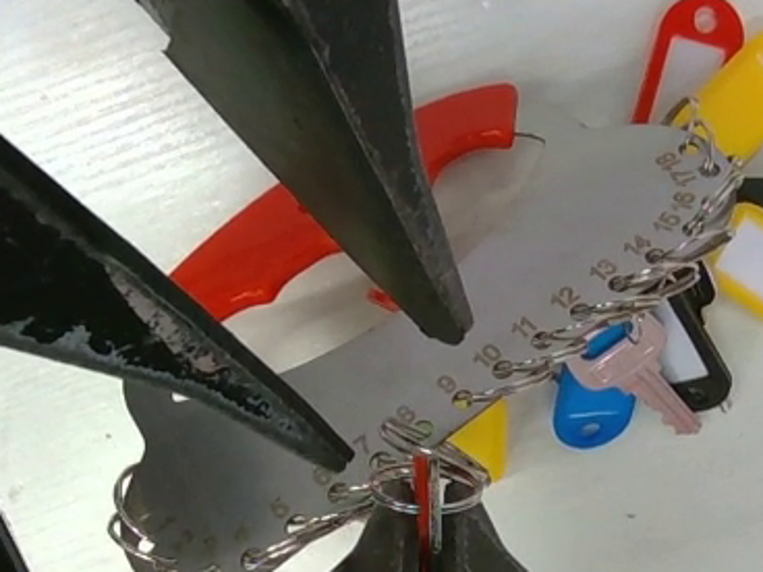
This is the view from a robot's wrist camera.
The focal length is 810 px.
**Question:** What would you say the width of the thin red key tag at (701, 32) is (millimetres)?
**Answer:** 16

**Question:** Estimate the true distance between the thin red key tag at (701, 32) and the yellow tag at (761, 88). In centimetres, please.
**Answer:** 2.1

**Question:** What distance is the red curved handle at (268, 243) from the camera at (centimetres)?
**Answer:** 18.7

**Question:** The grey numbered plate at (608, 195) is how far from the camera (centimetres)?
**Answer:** 16.4

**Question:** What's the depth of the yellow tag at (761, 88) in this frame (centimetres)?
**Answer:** 19.7

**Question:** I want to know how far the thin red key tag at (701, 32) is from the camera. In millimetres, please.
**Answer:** 200

